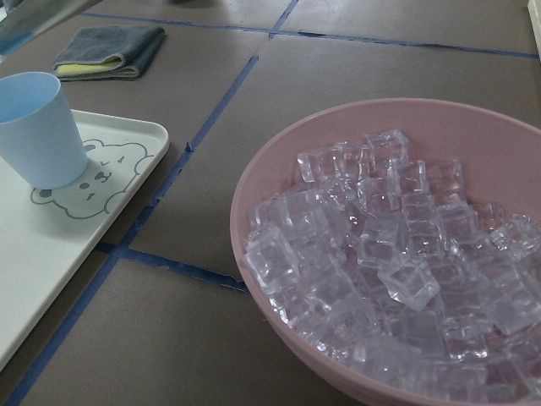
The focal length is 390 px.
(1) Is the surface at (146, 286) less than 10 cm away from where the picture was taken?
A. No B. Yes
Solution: A.
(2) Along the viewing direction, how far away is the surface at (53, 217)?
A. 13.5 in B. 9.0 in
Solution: A.
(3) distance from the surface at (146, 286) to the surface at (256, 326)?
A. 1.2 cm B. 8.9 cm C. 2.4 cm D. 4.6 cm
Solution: B.
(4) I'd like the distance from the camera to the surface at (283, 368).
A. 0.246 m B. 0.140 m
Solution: A.
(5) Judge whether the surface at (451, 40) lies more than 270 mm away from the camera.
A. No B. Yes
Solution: B.
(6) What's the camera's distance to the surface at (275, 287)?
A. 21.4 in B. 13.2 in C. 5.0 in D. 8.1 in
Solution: D.
